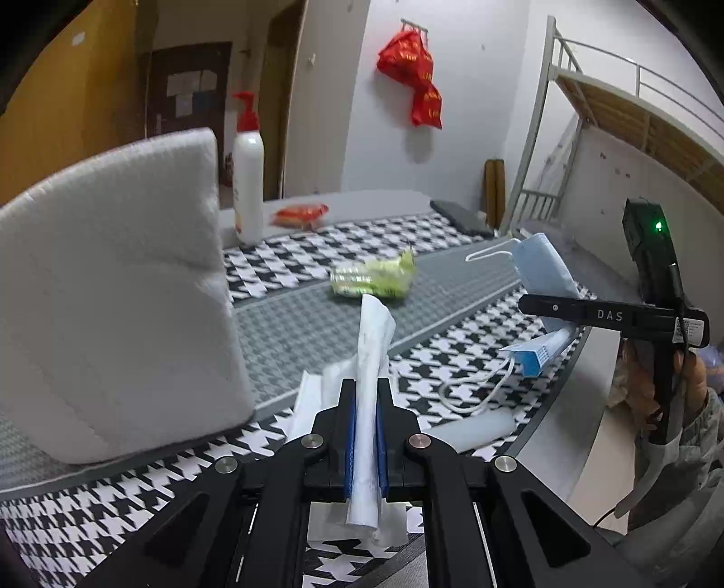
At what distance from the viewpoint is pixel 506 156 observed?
6.399 feet

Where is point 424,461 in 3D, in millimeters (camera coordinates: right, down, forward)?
(17, 41, 69)

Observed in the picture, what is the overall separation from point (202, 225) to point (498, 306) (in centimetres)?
31.1

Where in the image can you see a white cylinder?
(471, 430)

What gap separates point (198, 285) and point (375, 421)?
82mm

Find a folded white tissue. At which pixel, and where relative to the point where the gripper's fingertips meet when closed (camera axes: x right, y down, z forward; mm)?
(372, 344), offset (4, -22, -7)

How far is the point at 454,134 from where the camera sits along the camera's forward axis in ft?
5.02

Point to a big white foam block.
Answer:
[109, 290]

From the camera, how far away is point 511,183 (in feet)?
6.63

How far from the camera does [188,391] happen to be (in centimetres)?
11.7

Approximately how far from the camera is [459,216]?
51.4 cm

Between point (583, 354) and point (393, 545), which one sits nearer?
point (393, 545)

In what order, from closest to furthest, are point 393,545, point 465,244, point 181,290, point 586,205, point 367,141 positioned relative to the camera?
point 181,290 < point 393,545 < point 465,244 < point 367,141 < point 586,205

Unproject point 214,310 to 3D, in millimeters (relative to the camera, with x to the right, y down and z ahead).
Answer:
(-61, -2, 101)

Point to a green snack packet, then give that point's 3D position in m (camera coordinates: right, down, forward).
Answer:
(371, 278), at (0.007, -0.034, 0.265)

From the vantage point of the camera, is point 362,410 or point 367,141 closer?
point 362,410

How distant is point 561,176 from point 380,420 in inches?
97.34

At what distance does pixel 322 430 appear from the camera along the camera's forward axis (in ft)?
0.28

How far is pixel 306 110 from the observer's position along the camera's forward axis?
139.6cm

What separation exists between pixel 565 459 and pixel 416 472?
0.611ft

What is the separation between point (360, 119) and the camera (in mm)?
1152
